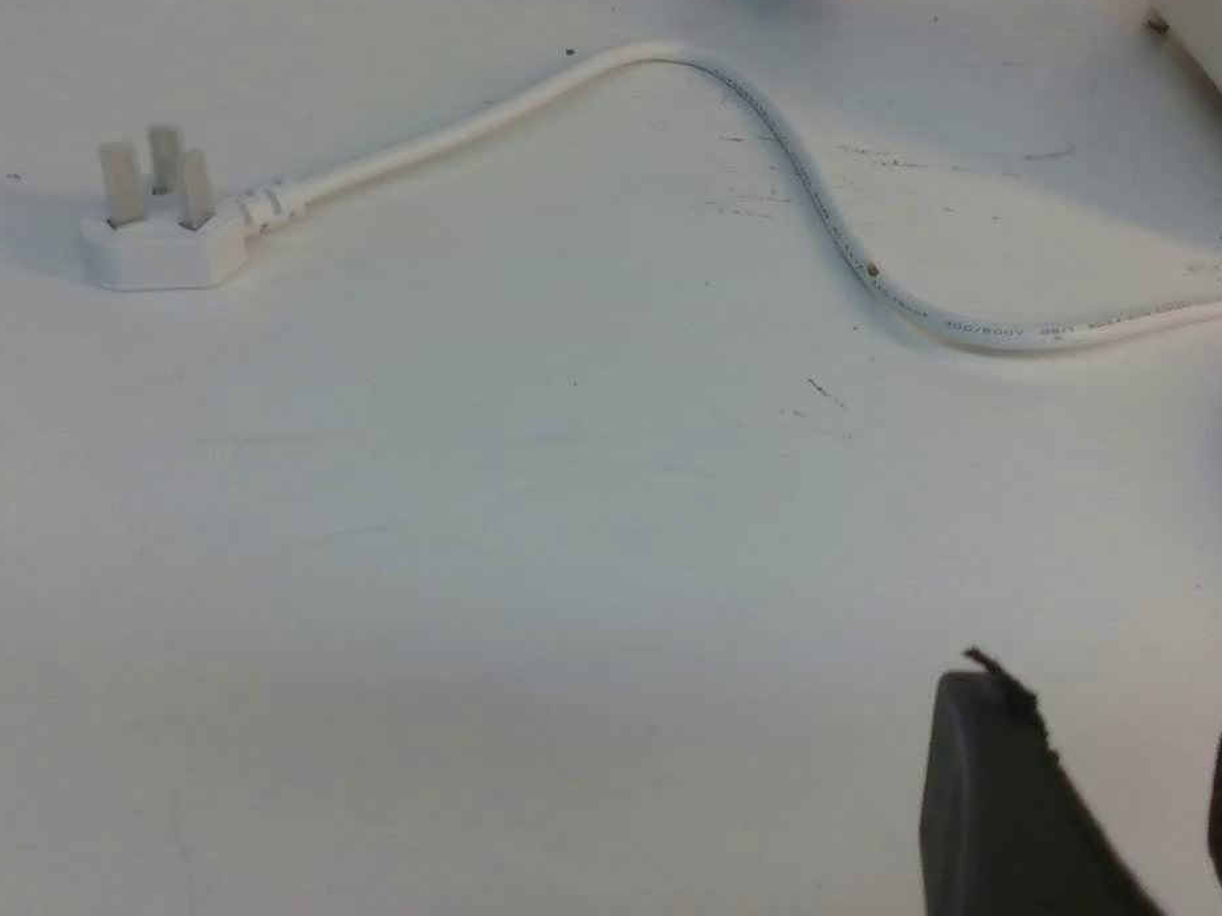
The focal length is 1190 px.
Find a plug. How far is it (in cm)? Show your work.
Position in the image: (159, 241)
Edge pixels: (157, 289), (180, 134)
Span in pixels = √((180 - 157)² + (289 - 134)²) = 157 px
Real span ≈ 3.9 cm
Depth = focal length · real span / span in pixels = 1190 · 3.9 / 157 = 29.6 cm
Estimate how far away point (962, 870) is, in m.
0.092
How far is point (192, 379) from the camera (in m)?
0.272
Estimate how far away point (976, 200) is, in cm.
39.0
